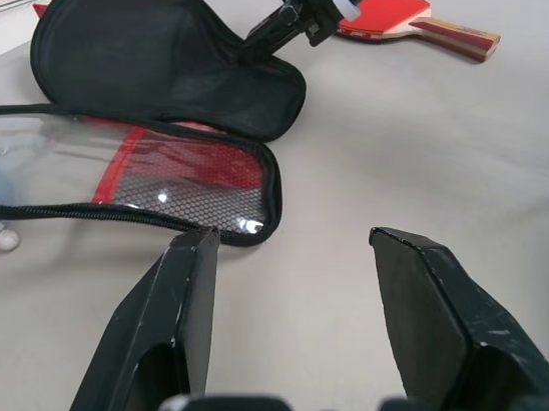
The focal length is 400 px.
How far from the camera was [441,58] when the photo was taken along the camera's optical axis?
0.42 m

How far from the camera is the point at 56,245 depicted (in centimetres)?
23.5

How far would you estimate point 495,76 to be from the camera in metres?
0.40

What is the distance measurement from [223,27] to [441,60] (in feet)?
0.76

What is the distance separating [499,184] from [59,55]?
36.5 cm

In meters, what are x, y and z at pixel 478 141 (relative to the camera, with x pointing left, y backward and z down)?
(-0.169, -0.327, -0.053)

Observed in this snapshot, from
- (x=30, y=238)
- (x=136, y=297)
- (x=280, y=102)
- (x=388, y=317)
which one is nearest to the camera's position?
(x=136, y=297)

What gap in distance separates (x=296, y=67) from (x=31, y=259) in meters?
0.29

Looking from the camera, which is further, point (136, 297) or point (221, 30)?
point (221, 30)

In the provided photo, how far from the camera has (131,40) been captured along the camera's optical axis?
347mm

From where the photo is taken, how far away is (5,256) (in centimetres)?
22.9

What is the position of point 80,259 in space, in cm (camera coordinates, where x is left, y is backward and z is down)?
(11.6, -23.0, 3.2)

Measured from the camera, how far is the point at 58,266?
227mm

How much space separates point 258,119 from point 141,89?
10.8 cm

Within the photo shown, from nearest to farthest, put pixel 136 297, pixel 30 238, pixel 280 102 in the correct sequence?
pixel 136 297, pixel 30 238, pixel 280 102

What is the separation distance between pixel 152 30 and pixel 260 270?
0.26 metres

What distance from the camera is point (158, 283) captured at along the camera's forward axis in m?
0.07

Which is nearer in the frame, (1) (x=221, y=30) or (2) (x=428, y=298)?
(2) (x=428, y=298)

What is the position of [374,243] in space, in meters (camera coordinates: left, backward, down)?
(-0.027, -0.107, 0.010)

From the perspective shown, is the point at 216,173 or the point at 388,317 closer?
the point at 388,317

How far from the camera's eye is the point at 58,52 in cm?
32.1

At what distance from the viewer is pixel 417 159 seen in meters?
0.31

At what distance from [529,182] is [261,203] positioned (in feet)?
0.66
